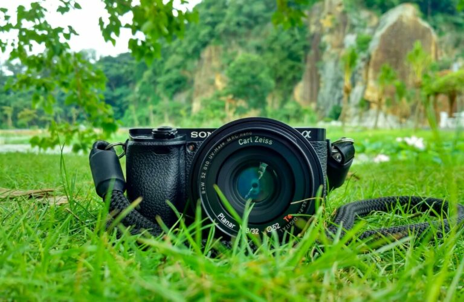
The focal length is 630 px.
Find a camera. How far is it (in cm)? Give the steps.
Pixel: (226, 172)
Opposite edges: (92, 172), (345, 172)
Size in pixels = 345 - 92 = 253 px
True size ~ 14.0 cm
Distance = focal length * true size / size in pixels = 630 * 14.0 / 253 = 34.9 cm
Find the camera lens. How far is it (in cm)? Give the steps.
Pixel: (256, 176)
Opposite edges: (191, 174), (322, 177)
Size in pixels = sqrt((322 - 191)**2 + (177 - 174)**2) = 131 px
True size ~ 7.2 cm
Distance = focal length * true size / size in pixels = 630 * 7.2 / 131 = 34.6 cm
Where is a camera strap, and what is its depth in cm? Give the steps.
Pixel: (341, 219)
Opposite edges: (96, 186), (461, 222)
Size in pixels = sqrt((461 - 96)**2 + (222 - 186)**2) = 367 px
True size ~ 20.7 cm
Distance = focal length * true size / size in pixels = 630 * 20.7 / 367 = 35.5 cm
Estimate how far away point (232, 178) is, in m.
0.346
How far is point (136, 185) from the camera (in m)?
0.360
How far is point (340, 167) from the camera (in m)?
0.382
